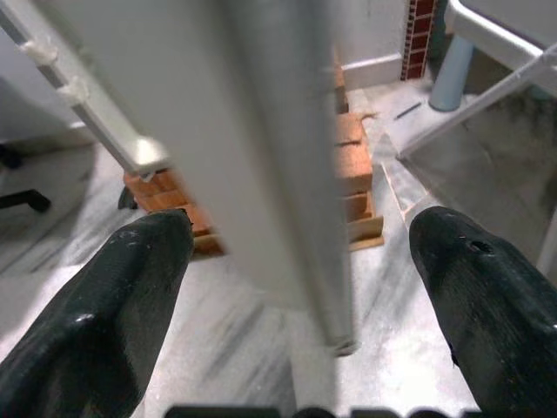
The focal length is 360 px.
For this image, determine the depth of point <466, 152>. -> Estimated at 92.0 centimetres.
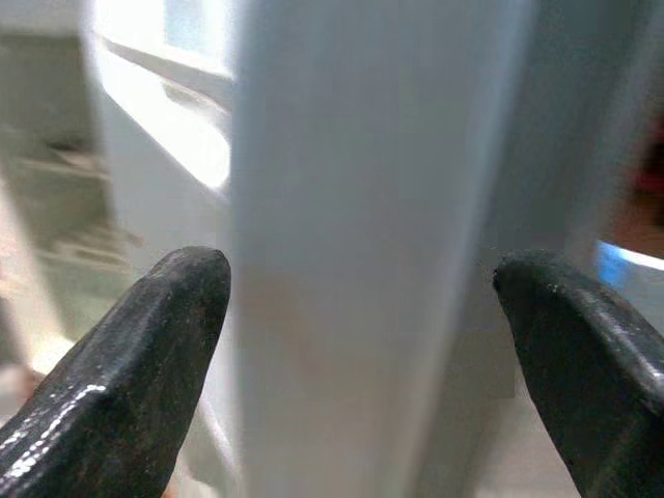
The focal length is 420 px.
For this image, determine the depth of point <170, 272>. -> Estimated at 7.8 centimetres.
